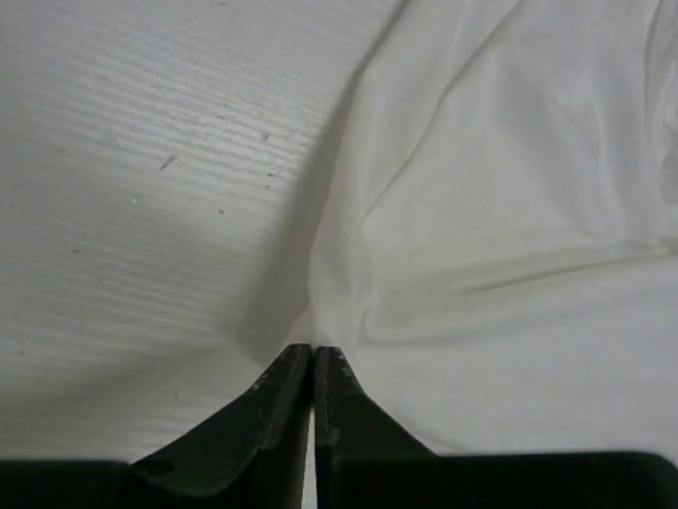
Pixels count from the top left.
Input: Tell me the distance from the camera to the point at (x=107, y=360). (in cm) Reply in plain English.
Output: Its depth is about 14.8 centimeters.
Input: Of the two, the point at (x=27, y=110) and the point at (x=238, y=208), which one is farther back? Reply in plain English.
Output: The point at (x=238, y=208).
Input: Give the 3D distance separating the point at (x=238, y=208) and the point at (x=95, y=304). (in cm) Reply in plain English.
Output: About 4.6 centimeters, straight-line.
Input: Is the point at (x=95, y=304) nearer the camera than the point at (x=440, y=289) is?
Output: Yes.
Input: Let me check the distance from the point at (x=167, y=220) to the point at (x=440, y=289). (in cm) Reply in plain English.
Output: About 9.8 centimeters, straight-line.
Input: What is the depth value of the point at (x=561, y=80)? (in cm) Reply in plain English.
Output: Estimated at 22.8 centimeters.
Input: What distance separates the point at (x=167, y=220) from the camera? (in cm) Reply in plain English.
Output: It's about 15.4 centimeters away.
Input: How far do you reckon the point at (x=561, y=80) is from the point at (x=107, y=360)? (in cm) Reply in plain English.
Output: Close to 18.9 centimeters.
